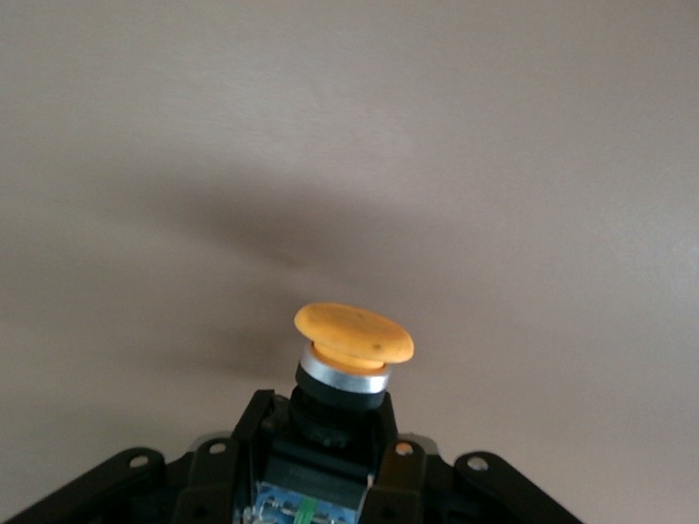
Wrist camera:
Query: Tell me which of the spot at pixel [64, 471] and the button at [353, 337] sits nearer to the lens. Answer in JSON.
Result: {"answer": "button at [353, 337]"}
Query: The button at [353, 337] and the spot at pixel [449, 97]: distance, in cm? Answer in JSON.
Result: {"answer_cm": 18.4}
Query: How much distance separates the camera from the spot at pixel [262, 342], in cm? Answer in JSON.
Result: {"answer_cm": 27.8}
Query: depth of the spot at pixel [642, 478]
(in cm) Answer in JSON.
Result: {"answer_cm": 35.2}
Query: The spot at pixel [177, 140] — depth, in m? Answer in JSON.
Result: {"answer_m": 0.243}
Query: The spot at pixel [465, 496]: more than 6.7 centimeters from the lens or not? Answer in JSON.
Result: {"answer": true}
